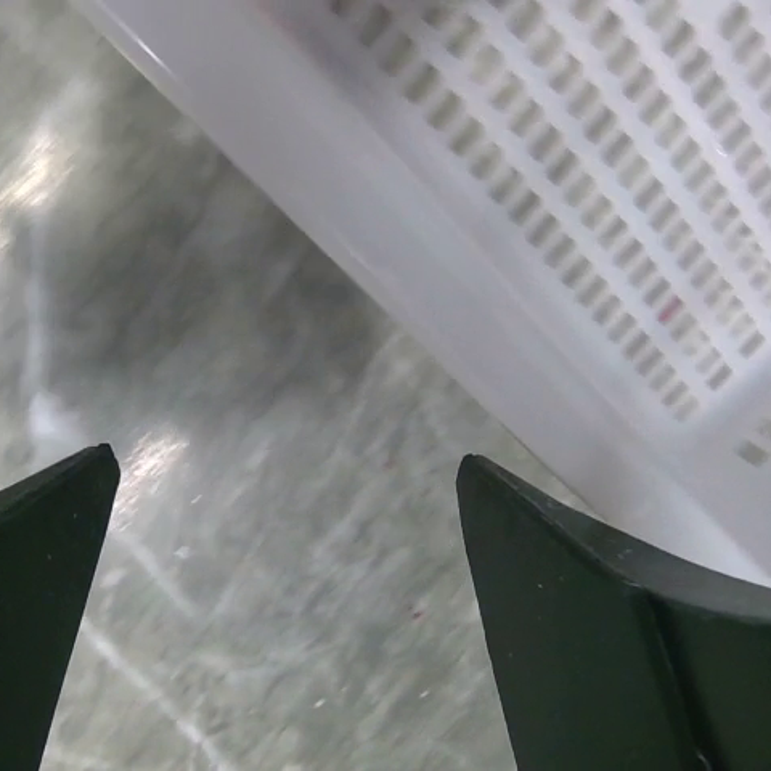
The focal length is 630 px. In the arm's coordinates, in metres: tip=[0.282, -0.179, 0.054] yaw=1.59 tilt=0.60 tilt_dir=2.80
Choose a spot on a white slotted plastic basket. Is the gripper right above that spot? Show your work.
White slotted plastic basket: at (574, 188)
Going straight down, the gripper lands at: (256, 401)
Error right in the picture ≈ 0.095 m
Error up in the picture ≈ 0.063 m
Picture right, in the arm's axes = (cos(yaw), sin(yaw)) = (cos(1.59), sin(1.59)) = (-0.019, 1.000)
Picture up, in the arm's axes = (-sin(yaw), cos(yaw)) = (-1.000, -0.019)
Move = error right × picture right + error up × picture up = 0.095 × (-0.019, 1.000) + 0.063 × (-1.000, -0.019) = (-0.065, 0.094) m
Goal = tip + move = (0.282, -0.179) + (-0.065, 0.094) = (0.217, -0.085) m
Length of the move = √((-0.065)² + 0.094²) = 0.114 m
Lined up (within 0.02 m)? 0.114 ≥ 0.02, so no
